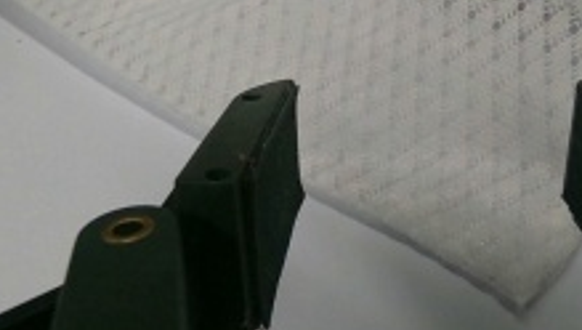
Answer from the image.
i need the depth for the point at (229, 294)
(in centimeters) A rough figure will do. -> 8 cm.
i need the depth for the point at (485, 272)
(in centimeters) A rough figure will do. -> 13 cm.
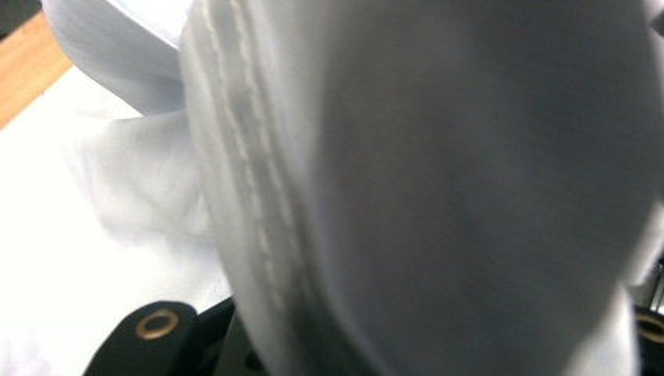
i need the depth for the point at (132, 257)
(in centimeters) A rough figure will do. -> 35 cm.
i need the depth for the point at (19, 337)
(in centimeters) A rough figure will do. -> 30 cm.
